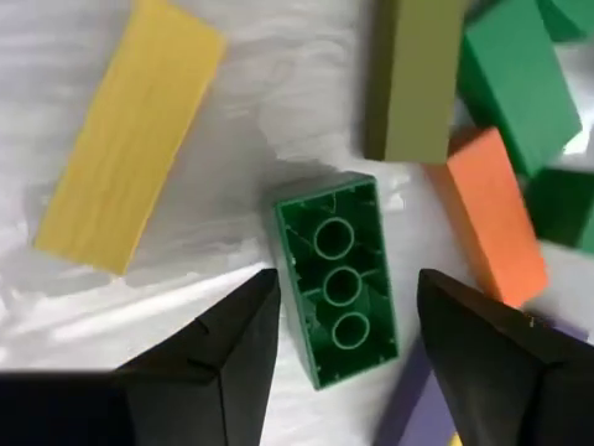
The green studded block at [338, 295] has a depth from the camera of 0.121 m.
Depth-wise, of point [390, 35] and point [425, 310], the nearer is point [425, 310].
Measured in 3D, the distance from point [241, 122] to the green studded block at [338, 295] is 0.062 m.
